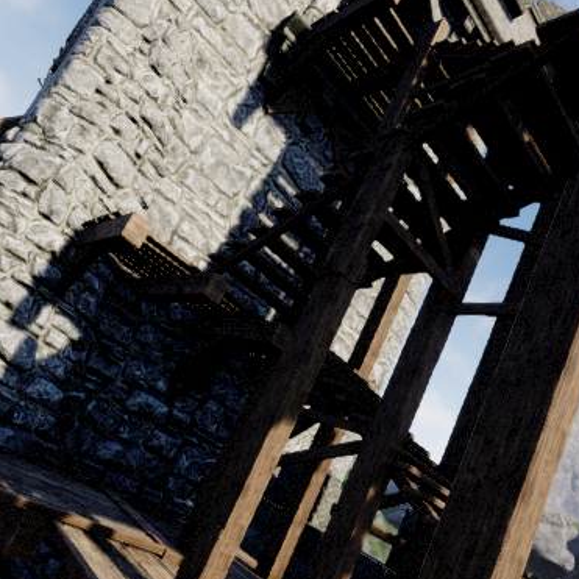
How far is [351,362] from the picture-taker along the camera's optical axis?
28.8 feet

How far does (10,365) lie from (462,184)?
6.28m

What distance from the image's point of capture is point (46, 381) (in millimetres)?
7039

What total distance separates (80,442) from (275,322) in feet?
12.2

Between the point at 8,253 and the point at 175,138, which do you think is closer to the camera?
the point at 8,253

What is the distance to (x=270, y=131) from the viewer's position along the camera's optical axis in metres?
10.5

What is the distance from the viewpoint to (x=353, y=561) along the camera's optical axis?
5.09 metres

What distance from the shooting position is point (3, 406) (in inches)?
254

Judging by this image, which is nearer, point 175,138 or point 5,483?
point 5,483

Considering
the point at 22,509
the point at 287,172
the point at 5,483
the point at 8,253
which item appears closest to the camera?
the point at 22,509

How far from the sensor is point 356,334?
12.2m

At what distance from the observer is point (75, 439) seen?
295 inches

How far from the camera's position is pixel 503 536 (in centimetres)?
231

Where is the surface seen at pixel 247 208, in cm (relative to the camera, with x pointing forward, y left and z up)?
(1013, 89, 157)

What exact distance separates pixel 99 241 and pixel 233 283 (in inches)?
149

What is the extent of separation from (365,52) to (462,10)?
5225 mm

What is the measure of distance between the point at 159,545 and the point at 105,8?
334 inches

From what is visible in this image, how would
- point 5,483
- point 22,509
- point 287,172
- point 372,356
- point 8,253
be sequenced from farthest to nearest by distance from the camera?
point 287,172, point 372,356, point 8,253, point 5,483, point 22,509

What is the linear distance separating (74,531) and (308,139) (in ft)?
29.3

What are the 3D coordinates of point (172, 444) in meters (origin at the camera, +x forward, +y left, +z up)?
(8.68, 2.15, -2.84)

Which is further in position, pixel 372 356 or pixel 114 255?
pixel 372 356

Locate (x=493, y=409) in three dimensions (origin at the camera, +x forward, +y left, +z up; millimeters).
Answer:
(2695, -1038, -636)

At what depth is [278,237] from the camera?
6.52m
